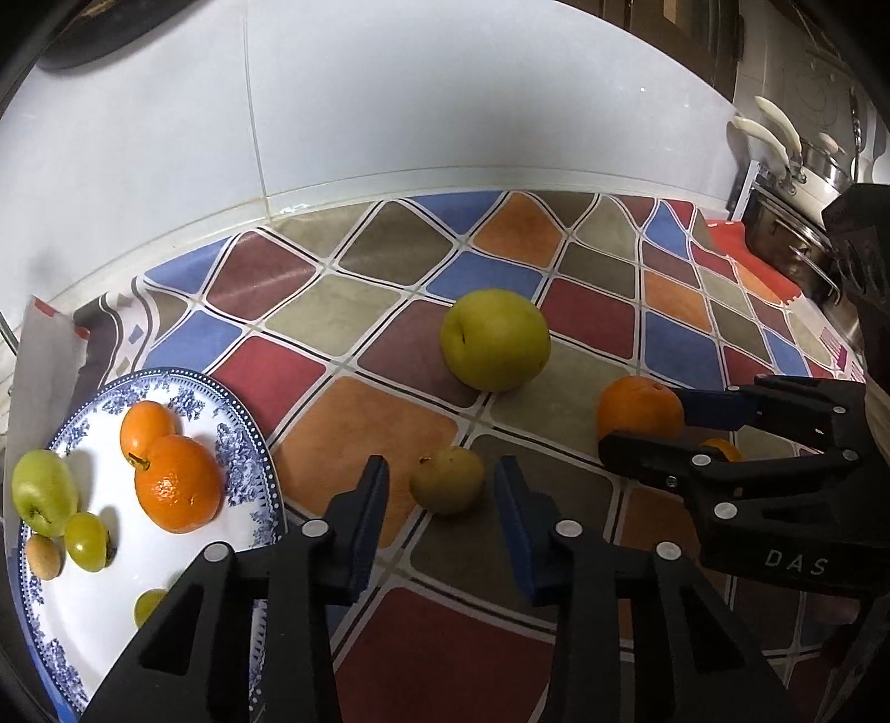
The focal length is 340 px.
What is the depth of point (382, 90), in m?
0.185
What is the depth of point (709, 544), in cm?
6.2
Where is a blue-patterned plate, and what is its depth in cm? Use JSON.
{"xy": [250, 445], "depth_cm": 13.0}
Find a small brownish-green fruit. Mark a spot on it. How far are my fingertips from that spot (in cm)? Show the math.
Where the fingertips would meet: at (440, 467), depth ≈ 13.1 cm
Small brownish-green fruit: at (448, 481), depth ≈ 11.6 cm
Forward = object depth - fingertip depth = 11.6 - 13.1 = -1.5 cm
Right of the fingertips ≈ 0.3 cm
Down from the fingertips ≈ 0.2 cm
Distance = sqrt(forward^2 + right^2 + down^2) = sqrt((-1.5)^2 + 0.3^2 + 0.2^2) = 1.5 cm
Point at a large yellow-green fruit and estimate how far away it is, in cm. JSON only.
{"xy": [494, 339], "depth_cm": 14.1}
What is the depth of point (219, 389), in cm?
14.8
